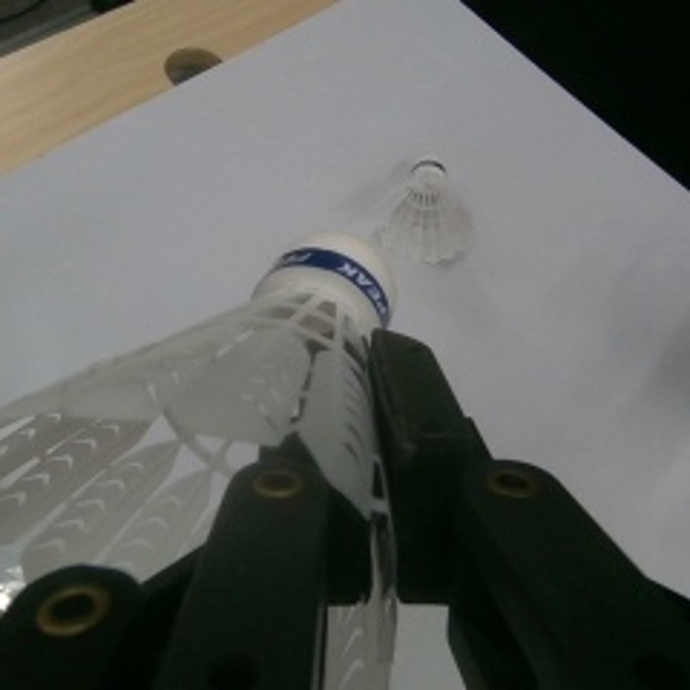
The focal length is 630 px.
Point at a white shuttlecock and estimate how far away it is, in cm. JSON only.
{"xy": [424, 234], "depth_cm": 44.1}
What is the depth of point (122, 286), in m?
0.373
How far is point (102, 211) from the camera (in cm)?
39.0
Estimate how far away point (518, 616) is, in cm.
5.7
